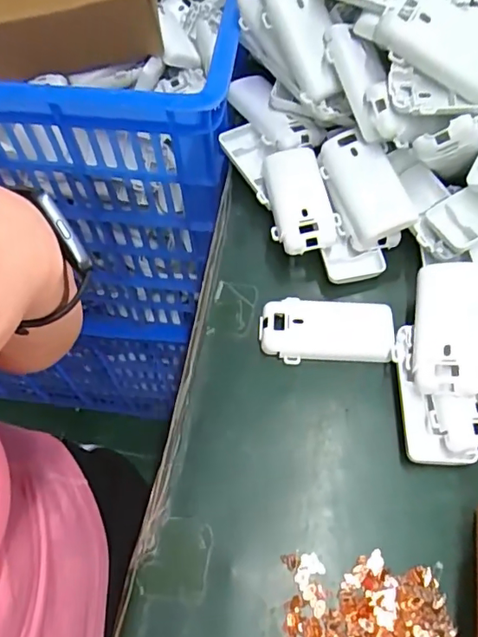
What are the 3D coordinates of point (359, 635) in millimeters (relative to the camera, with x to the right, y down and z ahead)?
(67, 177, 286)

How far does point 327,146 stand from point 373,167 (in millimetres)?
40

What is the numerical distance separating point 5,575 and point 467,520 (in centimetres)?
28.1

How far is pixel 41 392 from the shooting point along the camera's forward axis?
1.085 metres

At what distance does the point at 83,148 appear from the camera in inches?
18.61

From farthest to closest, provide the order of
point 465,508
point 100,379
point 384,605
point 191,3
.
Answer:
point 100,379, point 191,3, point 465,508, point 384,605

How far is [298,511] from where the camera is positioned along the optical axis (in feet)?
1.068

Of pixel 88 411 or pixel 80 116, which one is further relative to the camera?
pixel 88 411

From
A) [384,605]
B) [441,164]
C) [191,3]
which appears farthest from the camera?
[191,3]

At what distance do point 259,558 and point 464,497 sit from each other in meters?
0.136

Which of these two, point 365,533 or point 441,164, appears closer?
point 365,533

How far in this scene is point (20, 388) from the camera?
108.9 centimetres

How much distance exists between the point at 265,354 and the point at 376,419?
0.290 ft

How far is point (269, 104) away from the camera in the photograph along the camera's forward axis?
0.449 m

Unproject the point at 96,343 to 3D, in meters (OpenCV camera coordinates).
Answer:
(-0.226, 0.040, 0.837)

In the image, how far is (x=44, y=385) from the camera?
3.471ft

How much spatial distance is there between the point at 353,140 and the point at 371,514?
269mm

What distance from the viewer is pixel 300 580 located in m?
0.304

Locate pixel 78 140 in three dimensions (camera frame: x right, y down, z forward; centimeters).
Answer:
(-13.9, -15.4, 46.5)

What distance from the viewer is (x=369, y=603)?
294 mm

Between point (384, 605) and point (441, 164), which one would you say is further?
point (441, 164)

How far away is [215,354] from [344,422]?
0.337 feet

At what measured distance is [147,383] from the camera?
98.2 cm
